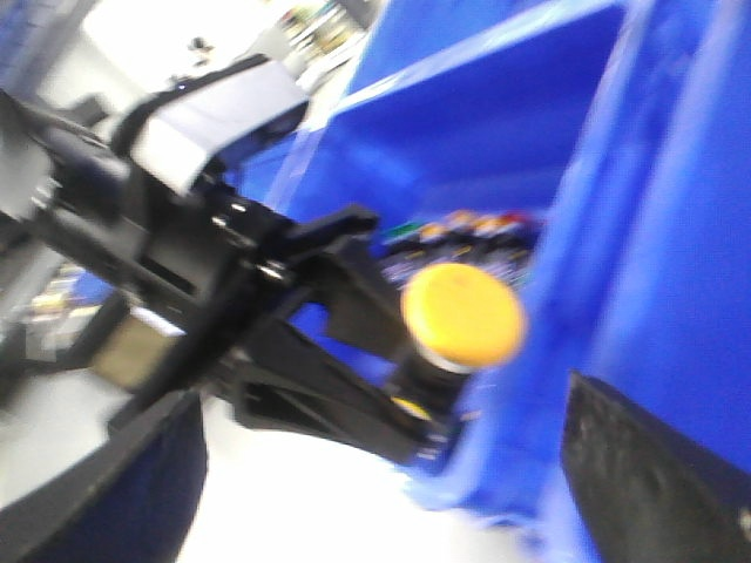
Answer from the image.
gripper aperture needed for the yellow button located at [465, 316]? Something like 0.039 meters.
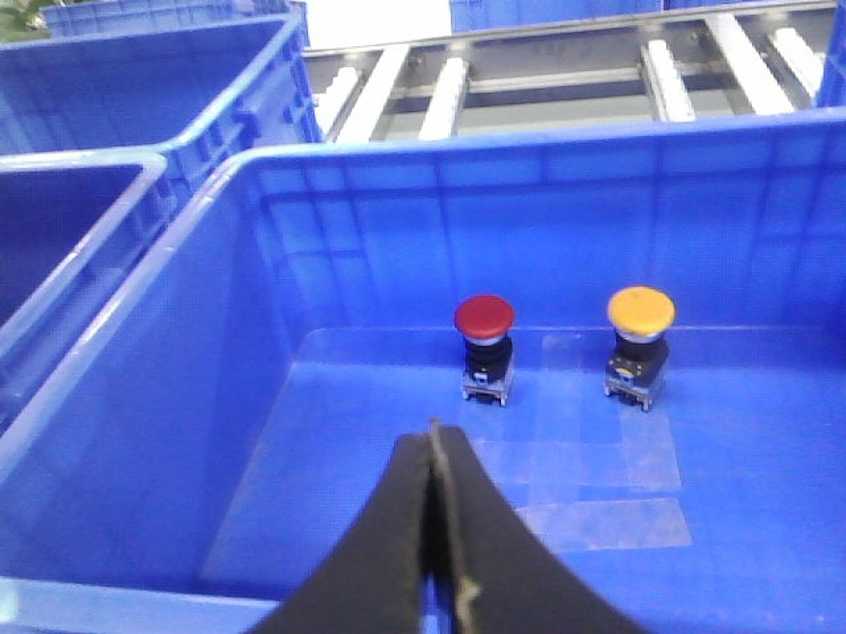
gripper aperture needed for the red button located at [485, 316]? Something like 0.038 meters.
